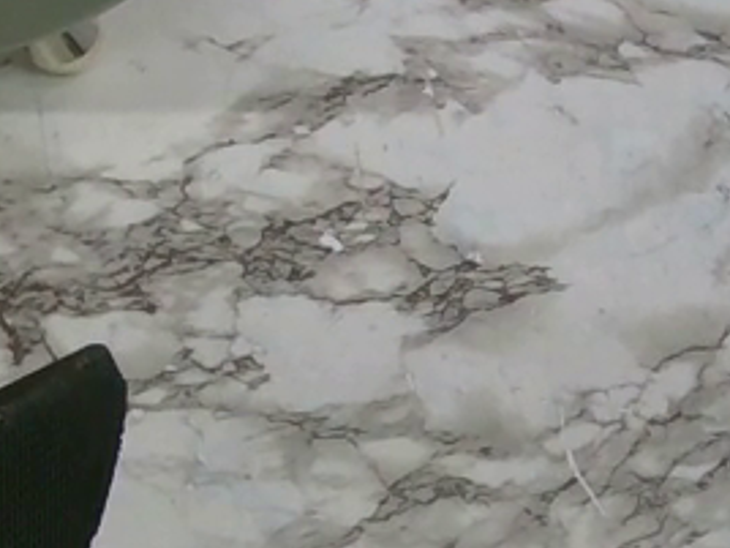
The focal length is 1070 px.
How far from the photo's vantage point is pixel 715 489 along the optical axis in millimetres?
382

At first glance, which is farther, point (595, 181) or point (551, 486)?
point (595, 181)

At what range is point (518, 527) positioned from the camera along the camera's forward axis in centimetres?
35.3

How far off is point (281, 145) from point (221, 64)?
1.56 inches

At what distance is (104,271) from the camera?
1.150ft

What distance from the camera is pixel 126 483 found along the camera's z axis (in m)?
0.322

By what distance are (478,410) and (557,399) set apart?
0.032 meters

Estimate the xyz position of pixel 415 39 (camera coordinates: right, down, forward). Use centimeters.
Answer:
(2.1, -9.7, 43.9)

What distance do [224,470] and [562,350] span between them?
0.433 feet

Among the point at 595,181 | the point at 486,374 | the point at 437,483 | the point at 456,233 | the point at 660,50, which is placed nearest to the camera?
the point at 437,483

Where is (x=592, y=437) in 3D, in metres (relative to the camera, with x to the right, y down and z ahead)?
(0.081, 0.058, 0.377)

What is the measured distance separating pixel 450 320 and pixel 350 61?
0.114 meters

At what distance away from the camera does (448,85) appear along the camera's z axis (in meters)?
0.432

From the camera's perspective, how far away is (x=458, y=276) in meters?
0.391

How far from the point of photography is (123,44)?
1.289 ft

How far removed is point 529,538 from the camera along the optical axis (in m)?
0.351

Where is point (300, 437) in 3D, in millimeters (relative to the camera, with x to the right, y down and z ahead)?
(-19, 51, 344)

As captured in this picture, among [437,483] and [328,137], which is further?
[328,137]

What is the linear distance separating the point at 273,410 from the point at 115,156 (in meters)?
0.102

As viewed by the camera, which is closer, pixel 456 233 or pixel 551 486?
pixel 551 486

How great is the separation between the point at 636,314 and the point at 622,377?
2.9 cm

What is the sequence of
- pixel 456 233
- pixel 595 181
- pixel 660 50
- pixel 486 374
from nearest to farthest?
pixel 486 374
pixel 456 233
pixel 595 181
pixel 660 50

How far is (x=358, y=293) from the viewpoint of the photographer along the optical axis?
37.5 centimetres
